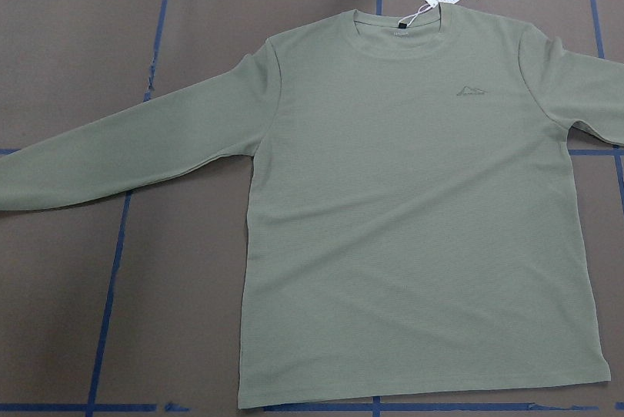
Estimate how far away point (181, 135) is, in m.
0.900
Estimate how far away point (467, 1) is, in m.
1.016
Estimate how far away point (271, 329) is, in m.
0.790
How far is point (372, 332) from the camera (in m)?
0.792
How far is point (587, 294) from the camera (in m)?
0.810
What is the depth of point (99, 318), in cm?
79.5
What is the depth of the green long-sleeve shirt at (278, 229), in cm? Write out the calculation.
Endpoints: (262, 52), (295, 406)
Physical size ≈ 59.8 cm
Size in the image = √((295 - 262)² + (406 - 52)²) = 356 px
Focal length ≈ 540 px
Depth = focal length · physical size / size in the image = 540 · 59.8 / 356 = 90.7 cm
